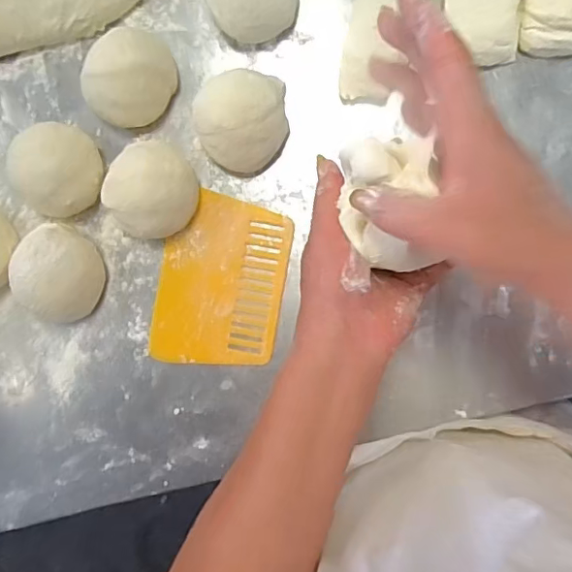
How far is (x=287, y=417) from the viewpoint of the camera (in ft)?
1.081

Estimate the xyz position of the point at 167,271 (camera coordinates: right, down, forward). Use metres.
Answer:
(-0.113, -0.014, 0.507)

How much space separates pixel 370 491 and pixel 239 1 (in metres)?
0.394

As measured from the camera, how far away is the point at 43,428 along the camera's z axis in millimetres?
526

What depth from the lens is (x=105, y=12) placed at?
0.471m

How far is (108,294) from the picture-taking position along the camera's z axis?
0.512 metres

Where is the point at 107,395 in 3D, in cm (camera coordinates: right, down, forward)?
(-17.2, 10.4, 51.7)

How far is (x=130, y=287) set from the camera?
20.11 inches

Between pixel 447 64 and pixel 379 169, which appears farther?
pixel 379 169

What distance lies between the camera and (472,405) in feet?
1.628

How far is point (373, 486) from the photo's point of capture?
385 mm

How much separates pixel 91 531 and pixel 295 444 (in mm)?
1424

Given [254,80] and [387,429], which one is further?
[387,429]

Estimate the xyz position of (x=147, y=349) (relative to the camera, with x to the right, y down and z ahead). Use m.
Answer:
(-0.132, 0.060, 0.513)

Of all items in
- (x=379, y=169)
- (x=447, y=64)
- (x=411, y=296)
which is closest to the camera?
(x=447, y=64)

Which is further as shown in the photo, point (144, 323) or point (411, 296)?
point (144, 323)

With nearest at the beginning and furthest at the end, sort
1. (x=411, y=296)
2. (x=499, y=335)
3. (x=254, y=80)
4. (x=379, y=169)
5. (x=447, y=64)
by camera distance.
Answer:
1. (x=447, y=64)
2. (x=379, y=169)
3. (x=411, y=296)
4. (x=254, y=80)
5. (x=499, y=335)

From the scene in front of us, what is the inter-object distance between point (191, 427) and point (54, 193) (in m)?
0.248

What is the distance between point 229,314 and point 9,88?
1.025 ft

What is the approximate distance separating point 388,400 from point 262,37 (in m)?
0.342

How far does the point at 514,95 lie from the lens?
475 millimetres

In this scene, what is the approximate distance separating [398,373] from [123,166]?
12.00 inches

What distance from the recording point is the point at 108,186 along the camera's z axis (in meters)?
0.452
